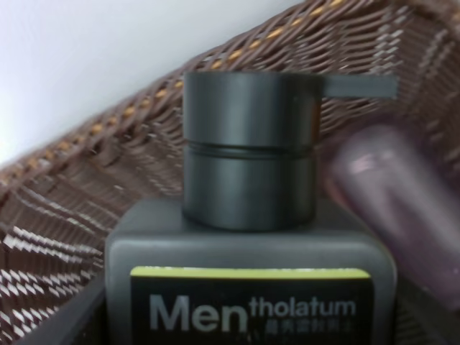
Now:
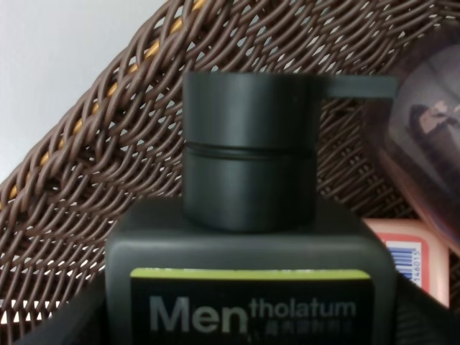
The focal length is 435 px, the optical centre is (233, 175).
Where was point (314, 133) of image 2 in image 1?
on the gripper
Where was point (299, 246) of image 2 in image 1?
moved
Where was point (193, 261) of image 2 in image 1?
moved
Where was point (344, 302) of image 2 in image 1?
moved
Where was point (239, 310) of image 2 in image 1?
moved
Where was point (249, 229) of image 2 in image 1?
moved
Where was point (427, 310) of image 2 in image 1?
on the gripper
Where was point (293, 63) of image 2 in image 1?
hidden
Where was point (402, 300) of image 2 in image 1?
on the gripper
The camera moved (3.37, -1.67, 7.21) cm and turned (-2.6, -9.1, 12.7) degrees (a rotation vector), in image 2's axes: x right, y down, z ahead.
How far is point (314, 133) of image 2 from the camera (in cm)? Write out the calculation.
Match in image 1: it moves with the camera, so can't triangulate
Depth ≈ 9.6 cm
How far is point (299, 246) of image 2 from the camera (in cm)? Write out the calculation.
Match in image 1: it moved, so can't triangulate
Depth ≈ 9.1 cm
